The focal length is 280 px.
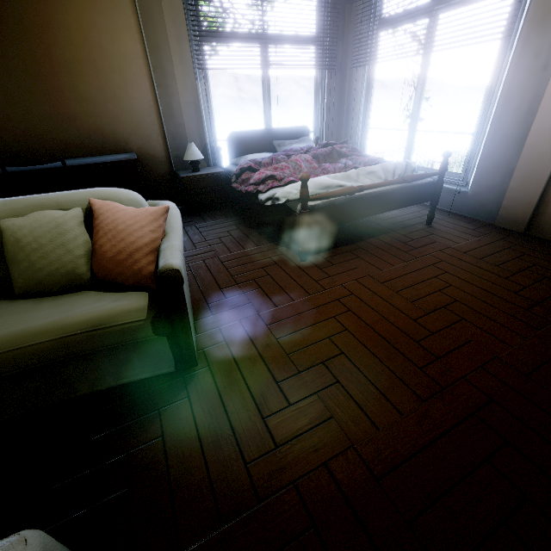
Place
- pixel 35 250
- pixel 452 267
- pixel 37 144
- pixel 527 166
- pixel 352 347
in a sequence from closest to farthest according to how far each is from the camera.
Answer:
pixel 35 250 < pixel 352 347 < pixel 452 267 < pixel 527 166 < pixel 37 144

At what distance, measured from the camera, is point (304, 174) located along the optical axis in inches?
83.5

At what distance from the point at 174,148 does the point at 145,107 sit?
543 mm

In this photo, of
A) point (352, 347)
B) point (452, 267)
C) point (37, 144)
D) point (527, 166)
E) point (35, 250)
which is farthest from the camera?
point (37, 144)

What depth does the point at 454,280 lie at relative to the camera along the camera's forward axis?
2.17 meters

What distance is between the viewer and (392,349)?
1.59m

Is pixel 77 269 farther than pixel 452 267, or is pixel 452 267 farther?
pixel 452 267

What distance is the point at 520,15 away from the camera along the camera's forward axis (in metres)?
2.44

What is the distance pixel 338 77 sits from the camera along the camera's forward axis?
170 inches

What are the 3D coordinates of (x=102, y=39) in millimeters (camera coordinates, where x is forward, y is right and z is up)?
(2988, -1882, 2563)

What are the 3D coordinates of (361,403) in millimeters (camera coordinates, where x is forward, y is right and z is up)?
(1319, 410, -612)

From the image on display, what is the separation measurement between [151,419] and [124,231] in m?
0.91

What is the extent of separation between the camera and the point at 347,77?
437cm

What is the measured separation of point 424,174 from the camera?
272cm

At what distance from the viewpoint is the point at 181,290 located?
3.96 feet

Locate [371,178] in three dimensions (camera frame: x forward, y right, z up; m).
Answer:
(2.68, 0.93, 0.94)

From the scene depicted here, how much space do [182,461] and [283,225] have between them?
8.52 feet

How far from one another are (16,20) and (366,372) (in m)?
4.40

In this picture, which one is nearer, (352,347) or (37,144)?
(352,347)

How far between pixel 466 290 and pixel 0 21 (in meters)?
4.81

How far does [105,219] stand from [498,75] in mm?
3672

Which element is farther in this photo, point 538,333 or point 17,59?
point 17,59

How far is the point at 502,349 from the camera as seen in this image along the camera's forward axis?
61.5 inches
